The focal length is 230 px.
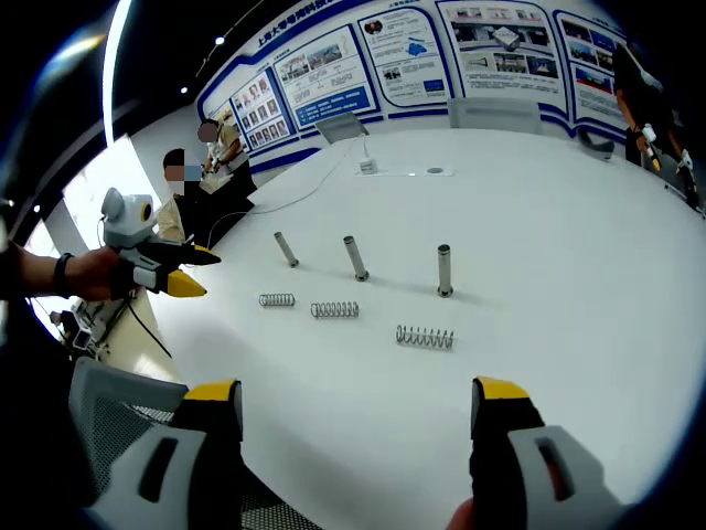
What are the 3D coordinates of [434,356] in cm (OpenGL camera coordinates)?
(6.5, -7.0, -18.2)

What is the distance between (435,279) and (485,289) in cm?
5.8

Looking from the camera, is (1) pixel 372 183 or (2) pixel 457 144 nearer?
(1) pixel 372 183

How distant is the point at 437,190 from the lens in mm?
398

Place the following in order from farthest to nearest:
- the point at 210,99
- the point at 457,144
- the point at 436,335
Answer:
the point at 210,99 → the point at 457,144 → the point at 436,335

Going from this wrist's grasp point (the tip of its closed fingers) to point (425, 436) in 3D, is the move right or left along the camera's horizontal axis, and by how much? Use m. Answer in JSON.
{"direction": "right", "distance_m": 0.045}

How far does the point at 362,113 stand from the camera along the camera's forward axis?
6.531 feet

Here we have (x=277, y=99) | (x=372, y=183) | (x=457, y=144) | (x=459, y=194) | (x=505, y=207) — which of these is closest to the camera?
(x=505, y=207)

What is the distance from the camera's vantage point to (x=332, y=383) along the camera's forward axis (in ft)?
0.621

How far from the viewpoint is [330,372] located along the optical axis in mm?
198

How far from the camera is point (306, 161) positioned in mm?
928

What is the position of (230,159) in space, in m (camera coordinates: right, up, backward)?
(-1.351, 1.211, -1.975)

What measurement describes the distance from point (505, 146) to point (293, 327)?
2.476 feet

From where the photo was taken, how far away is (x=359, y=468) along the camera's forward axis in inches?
5.01

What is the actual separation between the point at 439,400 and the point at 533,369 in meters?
0.085

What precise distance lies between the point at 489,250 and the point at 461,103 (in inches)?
35.37

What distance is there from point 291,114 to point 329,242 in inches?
114.80

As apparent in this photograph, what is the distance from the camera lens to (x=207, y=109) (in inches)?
112.17

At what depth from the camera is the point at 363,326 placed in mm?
228

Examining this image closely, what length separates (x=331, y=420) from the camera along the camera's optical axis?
0.535 feet

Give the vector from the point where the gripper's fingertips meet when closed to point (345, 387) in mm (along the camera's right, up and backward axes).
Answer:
(-14, -36, -59)

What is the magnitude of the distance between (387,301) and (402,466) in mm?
162

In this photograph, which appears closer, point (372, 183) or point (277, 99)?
point (372, 183)

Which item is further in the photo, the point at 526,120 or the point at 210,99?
the point at 210,99

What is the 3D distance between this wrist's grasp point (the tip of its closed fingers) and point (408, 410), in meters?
0.063

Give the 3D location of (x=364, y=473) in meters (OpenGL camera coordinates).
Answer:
(0.005, -0.146, -0.124)

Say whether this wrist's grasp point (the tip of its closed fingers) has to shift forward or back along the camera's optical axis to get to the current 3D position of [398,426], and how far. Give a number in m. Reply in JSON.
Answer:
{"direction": "forward", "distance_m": 0.021}
